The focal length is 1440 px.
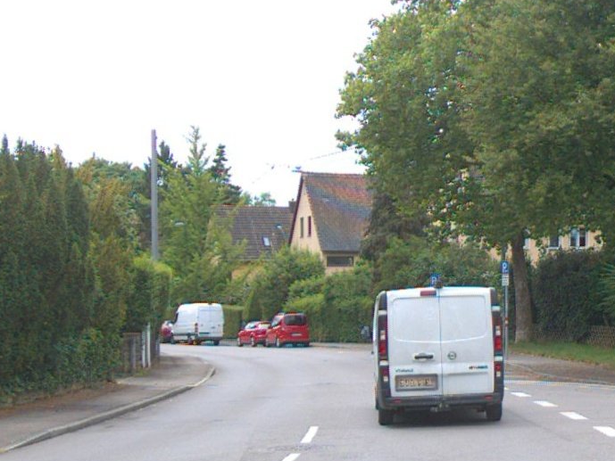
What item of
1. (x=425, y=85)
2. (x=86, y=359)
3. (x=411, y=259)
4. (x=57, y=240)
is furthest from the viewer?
(x=411, y=259)

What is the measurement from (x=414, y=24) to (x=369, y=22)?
5.81 ft

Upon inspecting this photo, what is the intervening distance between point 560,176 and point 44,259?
13889 mm

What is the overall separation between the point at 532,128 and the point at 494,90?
4.39ft

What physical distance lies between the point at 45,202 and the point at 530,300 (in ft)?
96.9

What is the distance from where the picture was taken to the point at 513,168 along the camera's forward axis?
3547 cm

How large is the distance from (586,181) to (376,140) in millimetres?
17053

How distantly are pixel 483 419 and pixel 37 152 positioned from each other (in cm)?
1078

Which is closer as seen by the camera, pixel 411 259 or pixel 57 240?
pixel 57 240

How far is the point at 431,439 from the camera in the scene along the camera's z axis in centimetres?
1851

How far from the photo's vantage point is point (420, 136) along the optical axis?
51.0 meters

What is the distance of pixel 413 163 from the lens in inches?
2250

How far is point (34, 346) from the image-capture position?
26.5 m

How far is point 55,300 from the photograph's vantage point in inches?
1068

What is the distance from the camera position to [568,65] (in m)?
34.8

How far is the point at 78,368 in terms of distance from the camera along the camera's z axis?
3101cm

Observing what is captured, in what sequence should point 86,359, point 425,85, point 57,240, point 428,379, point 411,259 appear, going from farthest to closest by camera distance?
point 411,259, point 425,85, point 86,359, point 57,240, point 428,379

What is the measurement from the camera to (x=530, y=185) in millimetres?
34889

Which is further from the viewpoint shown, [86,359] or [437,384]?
[86,359]

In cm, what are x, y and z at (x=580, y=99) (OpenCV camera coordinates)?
(647, -299, 3396)

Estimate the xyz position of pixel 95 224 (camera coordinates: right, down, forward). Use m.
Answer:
(-4.69, -0.11, 33.36)

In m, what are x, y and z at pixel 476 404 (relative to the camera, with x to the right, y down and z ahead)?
(2.34, 2.30, 19.92)

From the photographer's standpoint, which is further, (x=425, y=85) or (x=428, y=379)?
(x=425, y=85)
